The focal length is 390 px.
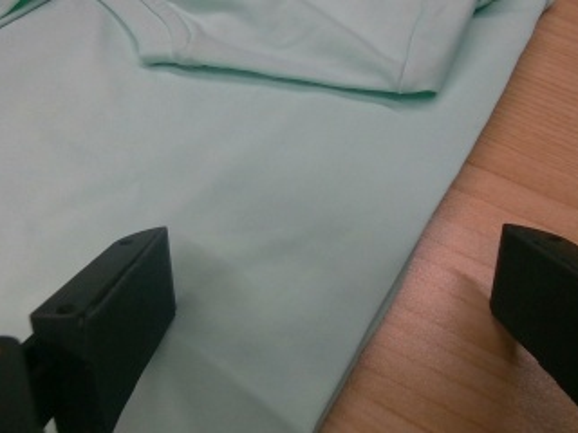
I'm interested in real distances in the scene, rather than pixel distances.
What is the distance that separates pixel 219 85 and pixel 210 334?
3.39 inches

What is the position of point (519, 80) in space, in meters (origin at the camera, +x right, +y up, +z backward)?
(0.084, 0.050, -0.141)

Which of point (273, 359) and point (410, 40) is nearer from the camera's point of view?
point (273, 359)

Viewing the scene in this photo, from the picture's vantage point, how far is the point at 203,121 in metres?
0.131

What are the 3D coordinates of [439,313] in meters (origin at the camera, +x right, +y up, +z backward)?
(0.039, -0.025, -0.101)

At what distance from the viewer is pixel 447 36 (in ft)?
0.475

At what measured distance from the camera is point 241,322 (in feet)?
0.328

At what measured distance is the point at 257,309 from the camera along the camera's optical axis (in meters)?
0.101

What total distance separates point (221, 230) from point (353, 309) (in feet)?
0.138

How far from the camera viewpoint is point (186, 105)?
5.29 inches

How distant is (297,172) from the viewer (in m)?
0.120

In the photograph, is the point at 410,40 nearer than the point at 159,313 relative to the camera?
No

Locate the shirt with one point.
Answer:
(136, 154)

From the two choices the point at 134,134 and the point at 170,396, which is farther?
the point at 134,134

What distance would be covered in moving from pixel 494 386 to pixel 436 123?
0.264 ft

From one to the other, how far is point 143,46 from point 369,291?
0.122 metres

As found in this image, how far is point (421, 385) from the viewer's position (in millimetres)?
93

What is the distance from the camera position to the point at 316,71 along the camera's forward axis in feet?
0.454
